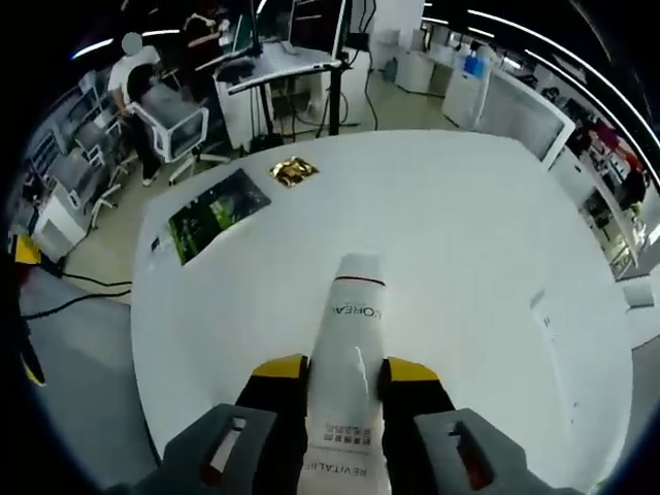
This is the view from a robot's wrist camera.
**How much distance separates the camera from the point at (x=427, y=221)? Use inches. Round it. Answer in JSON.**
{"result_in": 12}

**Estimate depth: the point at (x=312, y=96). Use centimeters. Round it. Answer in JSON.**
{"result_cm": 154}

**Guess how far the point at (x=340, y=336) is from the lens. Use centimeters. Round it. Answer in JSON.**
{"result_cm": 11}

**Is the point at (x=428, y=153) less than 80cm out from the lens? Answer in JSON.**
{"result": true}

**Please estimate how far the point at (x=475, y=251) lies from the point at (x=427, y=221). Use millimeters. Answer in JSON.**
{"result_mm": 85}

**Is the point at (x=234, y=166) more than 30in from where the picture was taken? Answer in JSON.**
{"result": false}

